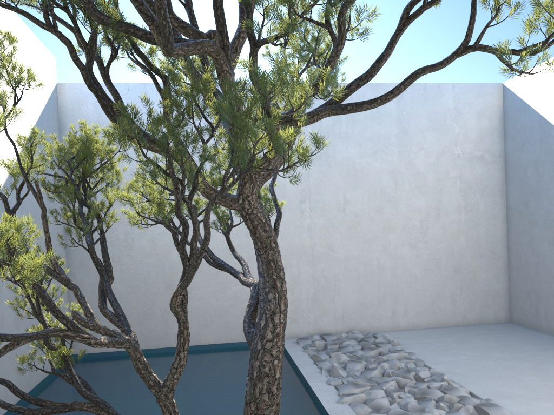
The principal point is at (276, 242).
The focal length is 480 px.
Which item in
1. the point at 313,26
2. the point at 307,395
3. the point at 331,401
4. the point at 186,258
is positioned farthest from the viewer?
the point at 307,395

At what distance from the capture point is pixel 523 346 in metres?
4.44

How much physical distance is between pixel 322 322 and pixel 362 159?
1842 millimetres

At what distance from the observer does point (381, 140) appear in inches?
208

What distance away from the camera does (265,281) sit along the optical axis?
222cm

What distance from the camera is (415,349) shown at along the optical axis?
4511 millimetres

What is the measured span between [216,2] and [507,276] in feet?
16.5

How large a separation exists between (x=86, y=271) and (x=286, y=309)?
10.9 ft

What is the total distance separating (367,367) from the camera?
3986 mm

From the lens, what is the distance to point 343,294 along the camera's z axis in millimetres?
5265

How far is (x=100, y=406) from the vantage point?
2214 mm

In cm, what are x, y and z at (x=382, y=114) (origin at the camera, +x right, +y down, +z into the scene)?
(116, -141, 529)

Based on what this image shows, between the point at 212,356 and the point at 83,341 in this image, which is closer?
the point at 83,341

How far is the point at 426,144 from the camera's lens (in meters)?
5.37

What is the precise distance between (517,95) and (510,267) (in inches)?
75.3

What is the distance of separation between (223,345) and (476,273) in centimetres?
297

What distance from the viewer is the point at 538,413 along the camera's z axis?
290cm

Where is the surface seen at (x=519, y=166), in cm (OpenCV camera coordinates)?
(266, -84, 526)

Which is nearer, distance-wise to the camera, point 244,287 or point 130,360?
point 130,360

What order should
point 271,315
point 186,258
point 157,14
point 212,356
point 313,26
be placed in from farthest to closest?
point 212,356 → point 313,26 → point 271,315 → point 186,258 → point 157,14

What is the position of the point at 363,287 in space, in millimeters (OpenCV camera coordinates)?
(961, 499, 5296)

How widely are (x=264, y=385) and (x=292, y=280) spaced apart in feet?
10.2

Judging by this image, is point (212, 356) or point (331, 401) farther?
point (212, 356)
